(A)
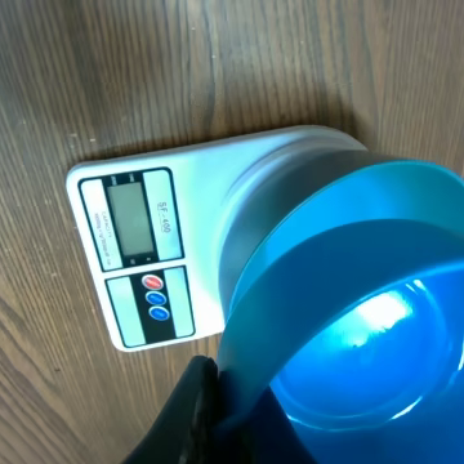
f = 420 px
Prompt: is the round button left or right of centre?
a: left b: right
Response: a

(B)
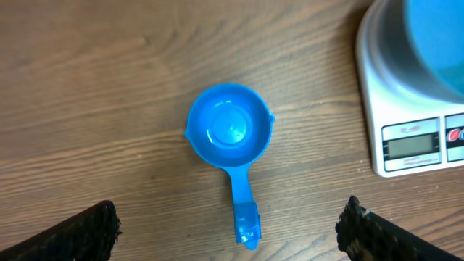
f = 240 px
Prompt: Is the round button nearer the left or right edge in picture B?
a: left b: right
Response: b

